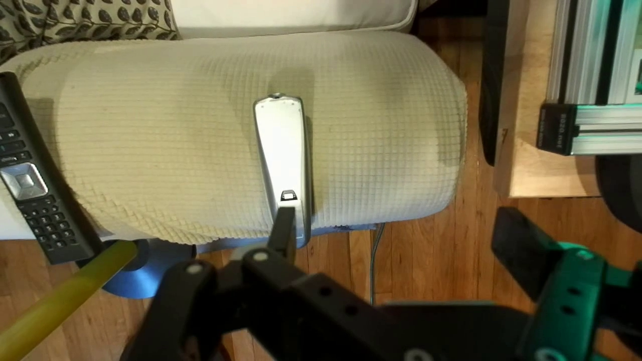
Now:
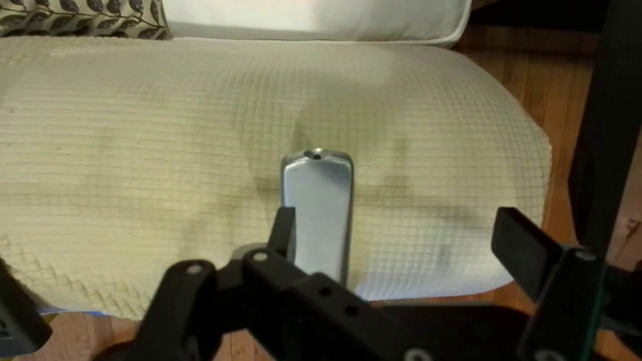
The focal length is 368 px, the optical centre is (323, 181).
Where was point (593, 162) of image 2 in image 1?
[487, 96]
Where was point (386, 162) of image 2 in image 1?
[335, 108]
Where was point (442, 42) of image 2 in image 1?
[396, 27]
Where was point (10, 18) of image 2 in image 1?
[64, 29]
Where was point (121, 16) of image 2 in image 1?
[143, 24]
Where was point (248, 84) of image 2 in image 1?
[234, 61]
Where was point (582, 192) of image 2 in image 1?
[484, 121]
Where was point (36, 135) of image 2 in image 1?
[90, 101]
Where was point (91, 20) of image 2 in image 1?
[121, 28]
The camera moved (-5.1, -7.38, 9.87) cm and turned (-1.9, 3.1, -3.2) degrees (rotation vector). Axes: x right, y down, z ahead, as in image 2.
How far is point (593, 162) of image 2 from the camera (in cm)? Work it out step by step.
Match in image 1: (487, 96)
Lens distortion: small
Without the rotation = (487, 96) rotated by (1.9, -3.1, 3.2) degrees = (470, 94)
Shift in x = 470 − 593 = -123 px
Pixels from centre = 470 − 323 = 147 px
Depth = (focal length × move right − pixels from centre × move ahead) ÷ shift = (368 × (-5.1) − 147 × 9.87) ÷ (-123) = (-1876.8 − 1450.89) ÷ (-123) = -3327.69 ÷ (-123) = 27.1 cm
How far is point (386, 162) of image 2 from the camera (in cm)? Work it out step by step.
Match in image 1: (335, 108)
Lens distortion: small
Without the rotation = (335, 108) rotated by (1.9, -3.1, 3.2) degrees = (320, 96)
Shift in x = 320 − 386 = -66 px
Pixels from centre = 320 − 323 = -3 px
Depth = (focal length × move right − pixels from centre × move ahead) ÷ shift = (368 × (-5.1) − (-3) × 9.87) ÷ (-66) = (-1876.8 − (-29.61)) ÷ (-66) = -1847.19 ÷ (-66) = 28.0 cm
